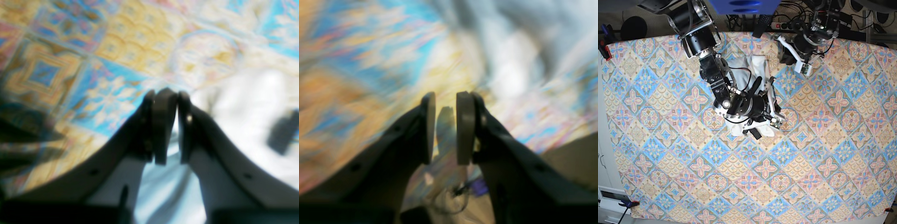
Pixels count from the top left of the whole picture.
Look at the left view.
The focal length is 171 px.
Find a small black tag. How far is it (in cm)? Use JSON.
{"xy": [282, 132], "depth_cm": 21.6}
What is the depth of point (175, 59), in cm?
21.9
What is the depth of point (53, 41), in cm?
21.7
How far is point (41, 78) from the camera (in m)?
0.214
